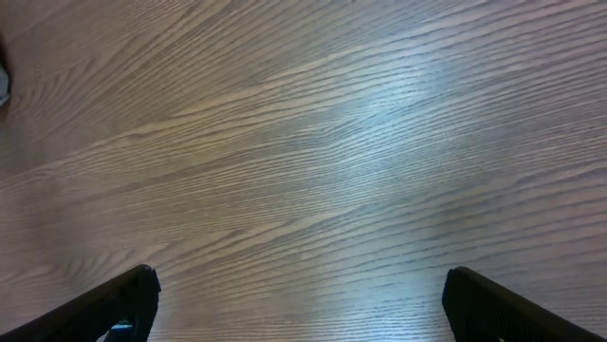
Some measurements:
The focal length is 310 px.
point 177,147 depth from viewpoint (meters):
0.401
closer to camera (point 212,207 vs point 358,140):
point 358,140
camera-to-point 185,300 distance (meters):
0.415
